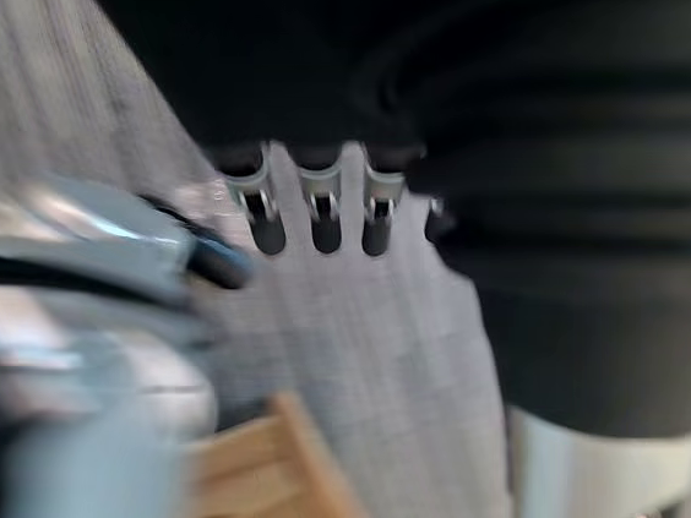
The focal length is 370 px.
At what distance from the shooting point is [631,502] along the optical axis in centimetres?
9.9

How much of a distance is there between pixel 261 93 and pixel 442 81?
5.4 cm

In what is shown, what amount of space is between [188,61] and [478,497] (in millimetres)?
1020

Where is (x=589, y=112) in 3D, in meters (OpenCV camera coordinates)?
(0.048, -0.029, 0.075)

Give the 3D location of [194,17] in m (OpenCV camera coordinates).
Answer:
(-0.031, -0.049, 0.078)

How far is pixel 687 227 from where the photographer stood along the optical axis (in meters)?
0.076

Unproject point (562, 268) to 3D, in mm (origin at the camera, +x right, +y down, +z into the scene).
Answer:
(50, 2, 86)

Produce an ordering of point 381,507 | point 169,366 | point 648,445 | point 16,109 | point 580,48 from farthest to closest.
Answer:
point 381,507 > point 16,109 > point 169,366 > point 648,445 > point 580,48

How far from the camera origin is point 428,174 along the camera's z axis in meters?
0.098

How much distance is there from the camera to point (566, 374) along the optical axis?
0.320 feet

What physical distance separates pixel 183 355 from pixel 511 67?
0.743 ft

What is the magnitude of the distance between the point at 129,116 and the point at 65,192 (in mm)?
468

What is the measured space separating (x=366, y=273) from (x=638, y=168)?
68.6 cm

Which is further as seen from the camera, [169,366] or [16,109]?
[16,109]

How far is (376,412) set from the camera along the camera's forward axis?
0.768m

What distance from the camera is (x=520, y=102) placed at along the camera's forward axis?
79 millimetres

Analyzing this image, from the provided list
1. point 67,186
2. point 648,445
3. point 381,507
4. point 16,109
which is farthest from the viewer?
point 381,507

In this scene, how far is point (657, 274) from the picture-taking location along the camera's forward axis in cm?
7.9

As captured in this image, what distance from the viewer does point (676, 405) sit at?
0.089 m

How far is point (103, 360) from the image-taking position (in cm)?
19.7

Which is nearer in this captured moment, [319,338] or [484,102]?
[484,102]

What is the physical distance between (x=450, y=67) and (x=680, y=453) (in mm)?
112

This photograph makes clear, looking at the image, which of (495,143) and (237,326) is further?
(237,326)
